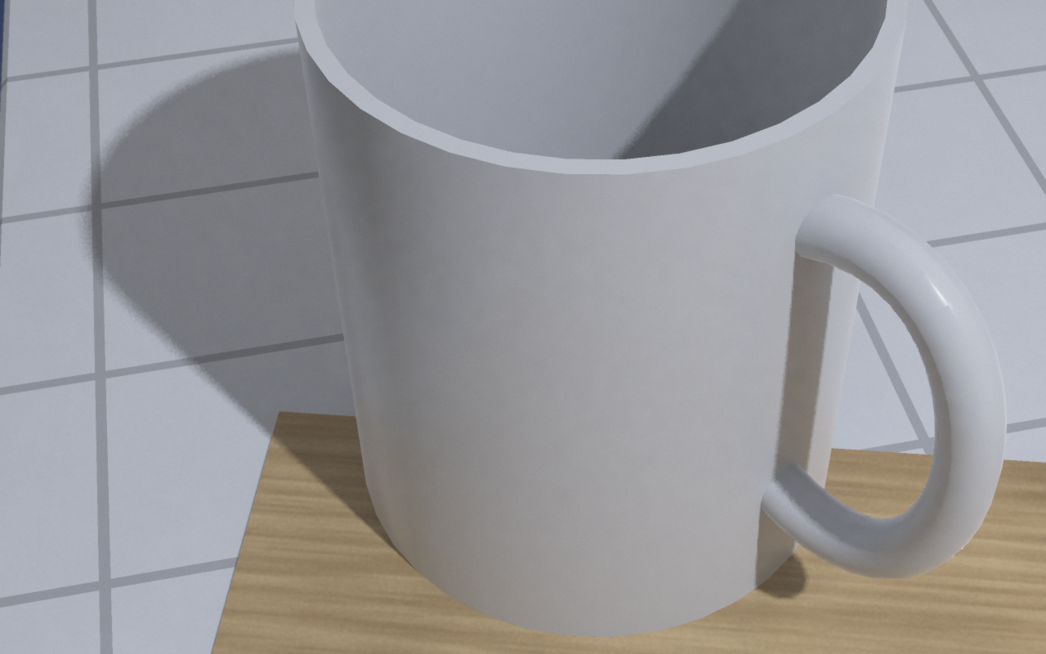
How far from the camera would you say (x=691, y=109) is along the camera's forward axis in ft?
1.027

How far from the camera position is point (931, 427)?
32.6 cm

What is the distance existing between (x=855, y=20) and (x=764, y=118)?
41 mm

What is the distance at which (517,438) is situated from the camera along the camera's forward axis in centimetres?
25.6

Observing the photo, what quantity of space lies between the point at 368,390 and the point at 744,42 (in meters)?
0.092

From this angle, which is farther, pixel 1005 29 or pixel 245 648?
pixel 1005 29

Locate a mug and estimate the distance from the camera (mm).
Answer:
[629,302], 231 mm

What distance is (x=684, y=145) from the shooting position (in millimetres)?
320

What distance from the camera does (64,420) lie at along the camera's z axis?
1.092ft

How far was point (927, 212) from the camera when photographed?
0.369 meters

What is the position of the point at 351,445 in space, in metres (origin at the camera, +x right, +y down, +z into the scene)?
(-0.034, 0.024, 0.325)

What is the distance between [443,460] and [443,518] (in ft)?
0.055

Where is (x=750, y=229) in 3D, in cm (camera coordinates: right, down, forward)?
(3.2, -1.4, 22.7)

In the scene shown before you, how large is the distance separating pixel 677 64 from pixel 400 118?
98 mm

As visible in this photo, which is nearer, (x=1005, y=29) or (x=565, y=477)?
(x=565, y=477)

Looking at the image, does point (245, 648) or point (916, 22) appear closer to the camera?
point (245, 648)

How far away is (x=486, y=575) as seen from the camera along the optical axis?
0.287 m

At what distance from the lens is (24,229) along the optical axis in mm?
373
